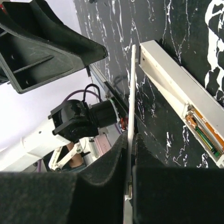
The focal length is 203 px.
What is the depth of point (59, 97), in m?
0.75
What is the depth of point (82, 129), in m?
0.44
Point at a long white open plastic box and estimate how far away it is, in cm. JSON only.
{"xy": [204, 100], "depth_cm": 16.6}
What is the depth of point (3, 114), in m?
0.68
